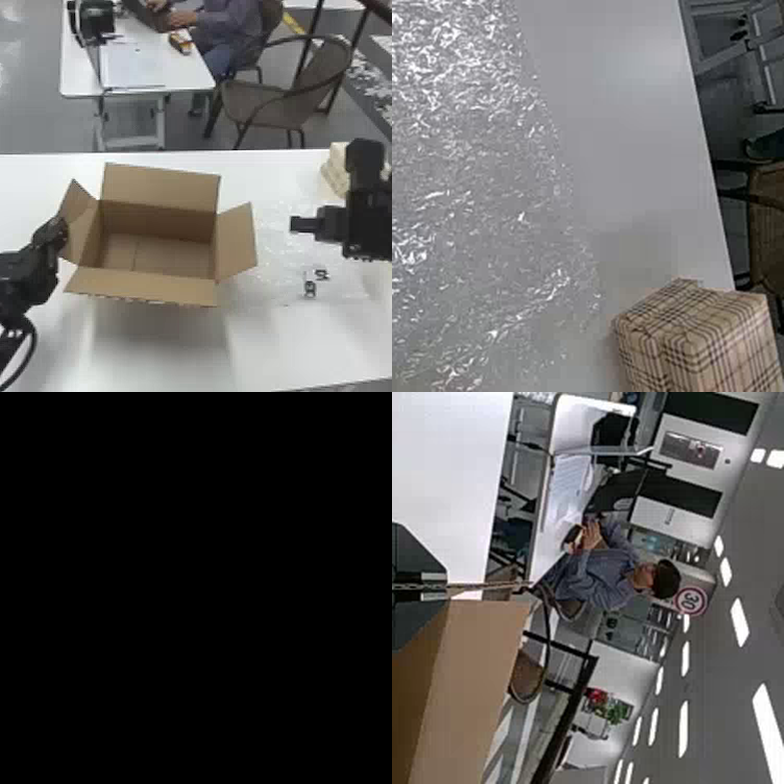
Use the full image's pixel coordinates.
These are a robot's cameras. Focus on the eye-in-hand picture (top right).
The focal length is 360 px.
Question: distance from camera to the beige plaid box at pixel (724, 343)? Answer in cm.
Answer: 28.0

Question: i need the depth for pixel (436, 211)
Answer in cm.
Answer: 22.8

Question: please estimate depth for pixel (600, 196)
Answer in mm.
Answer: 336

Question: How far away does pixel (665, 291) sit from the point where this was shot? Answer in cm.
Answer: 36.4

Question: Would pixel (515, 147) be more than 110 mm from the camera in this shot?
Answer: yes

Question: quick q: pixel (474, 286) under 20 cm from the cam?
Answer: no

